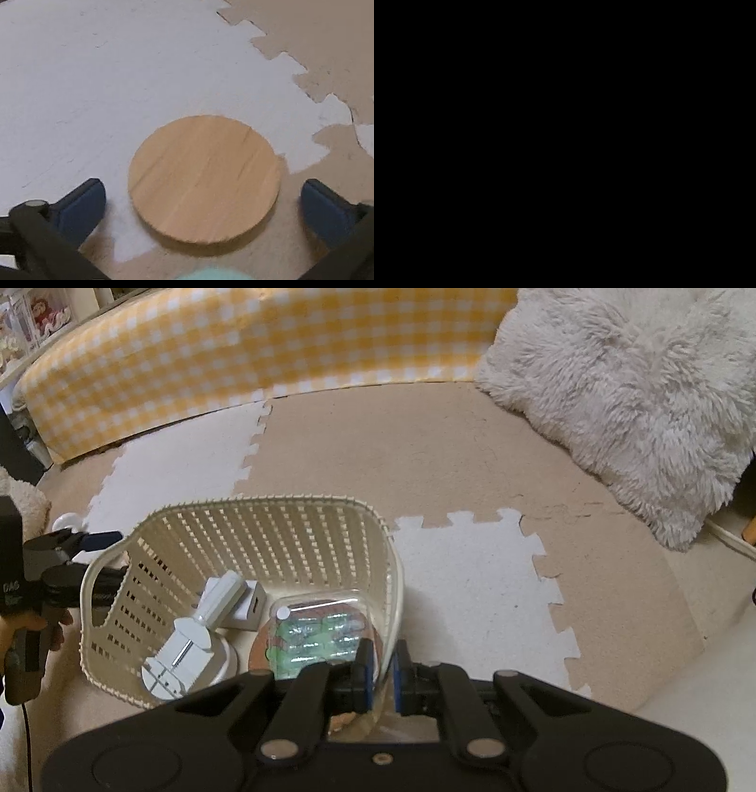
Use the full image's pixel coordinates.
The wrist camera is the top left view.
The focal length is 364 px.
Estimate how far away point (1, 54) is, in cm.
26.0
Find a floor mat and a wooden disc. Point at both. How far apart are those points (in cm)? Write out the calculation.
Floor mat: at (89, 86), depth ≈ 22.9 cm
Wooden disc: at (205, 181), depth ≈ 15.5 cm
Offset across the image ≈ 8.7 cm
Depth offset = 22.9 - 15.5 = 7.4 cm
Total distance = √(offset across the image² + depth offset²) = √(8.7² + 7.4²) = 11.4 cm
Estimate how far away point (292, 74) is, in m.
0.23
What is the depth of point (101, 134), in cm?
19.9
